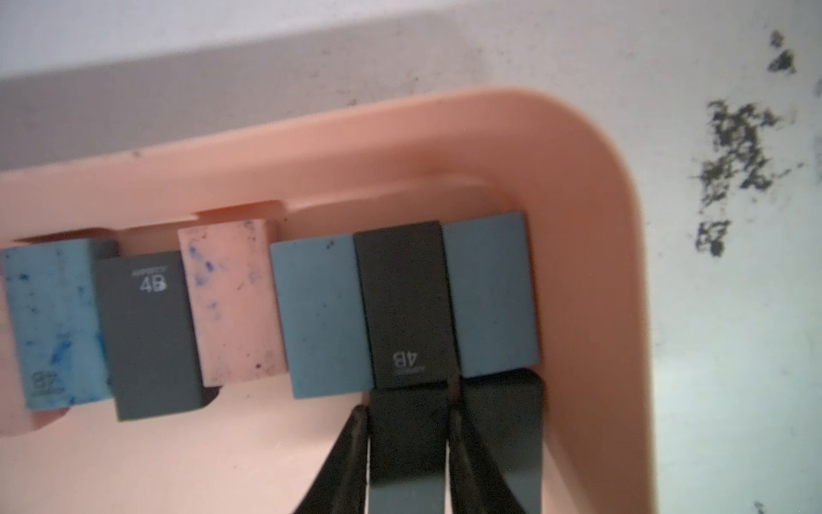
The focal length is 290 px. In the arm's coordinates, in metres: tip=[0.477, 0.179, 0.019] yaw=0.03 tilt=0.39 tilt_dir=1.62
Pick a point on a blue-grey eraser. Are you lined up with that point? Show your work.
Blue-grey eraser: pixel (317, 312)
Spot straight below the gripper: (410, 419)
Error right in the image ~ -0.027 m
Error up in the image ~ 0.036 m
Image right, in the arm's axes = (cos(yaw), sin(yaw)) = (cos(0.03), sin(0.03)) = (1.000, 0.030)
Image up, in the arm's axes = (-sin(yaw), cos(yaw)) = (-0.030, 1.000)
Move = error right * image right + error up * image up = -0.027 * (1.000, 0.030) + 0.036 * (-0.030, 1.000) = (-0.028, 0.035) m
Target = tip + move = (0.477, 0.179) + (-0.028, 0.035) = (0.449, 0.214) m
Distance to move = sqrt((-0.028)**2 + 0.035**2) = 0.045 m
Lined up (within 0.02 m)? 0.045 >= 0.02, so no
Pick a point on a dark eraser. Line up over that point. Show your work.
Dark eraser: pixel (407, 450)
Spot straight below the gripper: (410, 419)
Error right in the image ~ -0.001 m
Error up in the image ~ -0.004 m
Image right, in the arm's axes = (cos(yaw), sin(yaw)) = (cos(0.03), sin(0.03)) = (1.000, 0.030)
Image up, in the arm's axes = (-sin(yaw), cos(yaw)) = (-0.030, 1.000)
Move = error right * image right + error up * image up = -0.001 * (1.000, 0.030) + (-0.004) * (-0.030, 1.000) = (-0.001, -0.004) m
Target = tip + move = (0.477, 0.179) + (-0.001, -0.004) = (0.476, 0.175) m
Distance to move = sqrt((-0.001)**2 + (-0.004)**2) = 0.004 m
Lined up to begin with (within 0.02 m)? 0.004 < 0.02, so yes
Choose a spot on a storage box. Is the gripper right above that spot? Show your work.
Storage box: pixel (613, 213)
Spot straight below the gripper: (410, 419)
Error right in the image ~ 0.040 m
Error up in the image ~ 0.062 m
Image right, in the arm's axes = (cos(yaw), sin(yaw)) = (cos(0.03), sin(0.03)) = (1.000, 0.030)
Image up, in the arm's axes = (-sin(yaw), cos(yaw)) = (-0.030, 1.000)
Move = error right * image right + error up * image up = 0.040 * (1.000, 0.030) + 0.062 * (-0.030, 1.000) = (0.038, 0.063) m
Target = tip + move = (0.477, 0.179) + (0.038, 0.063) = (0.515, 0.242) m
Distance to move = sqrt(0.038**2 + 0.063**2) = 0.074 m
Lined up (within 0.02 m)? 0.074 >= 0.02, so no
